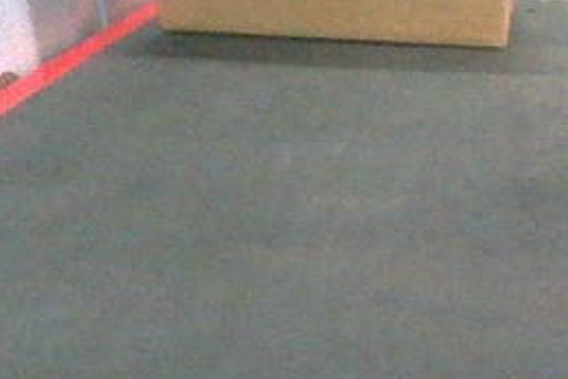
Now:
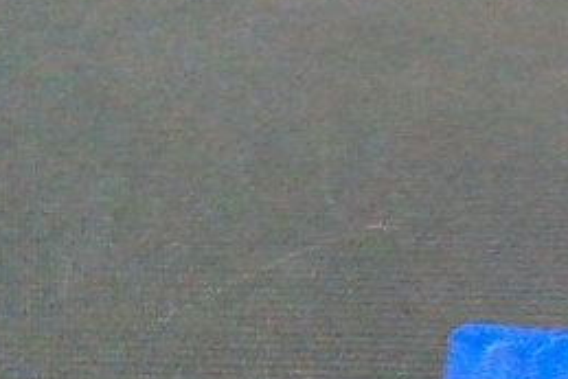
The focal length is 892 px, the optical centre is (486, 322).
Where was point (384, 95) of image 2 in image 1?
[487, 342]
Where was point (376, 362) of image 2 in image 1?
out of view
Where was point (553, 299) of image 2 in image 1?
out of view
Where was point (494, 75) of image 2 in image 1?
[542, 335]
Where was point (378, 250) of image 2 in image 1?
out of view
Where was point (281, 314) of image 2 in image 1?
out of view
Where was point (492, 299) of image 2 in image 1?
out of view
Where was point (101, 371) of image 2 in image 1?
out of view
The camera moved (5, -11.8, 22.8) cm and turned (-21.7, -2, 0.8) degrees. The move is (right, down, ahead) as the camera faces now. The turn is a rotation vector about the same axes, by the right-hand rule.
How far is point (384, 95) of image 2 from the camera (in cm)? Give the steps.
In image 1: (487, 342)
Lens distortion: small
Corrected for the turn = (487, 342) rotated by (21.7, 2, -0.8) degrees = (517, -10)
Disparity in x = 517 - 384 = 133 px
Pixels from centre = 517 - 486 = 31 px
Depth = (focal length × move right - pixels from centre × move ahead) / disparity = (892 × 5 - 31 × 22.8) / 133 = (4460 - 706.8) / 133 = 3753.2 / 133 = 28.2 cm
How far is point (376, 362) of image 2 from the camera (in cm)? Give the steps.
In image 1: out of view, so can't triangulate
Depth by eye ≈ 22.1 cm
